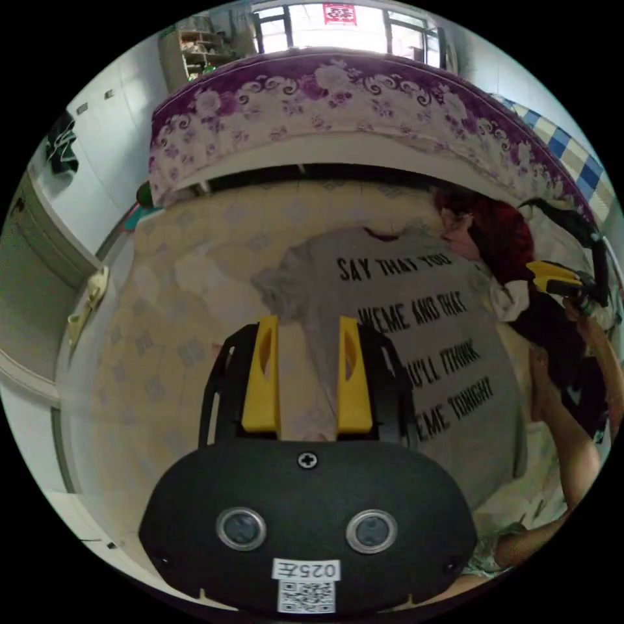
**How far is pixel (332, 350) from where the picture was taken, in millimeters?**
around 349 mm

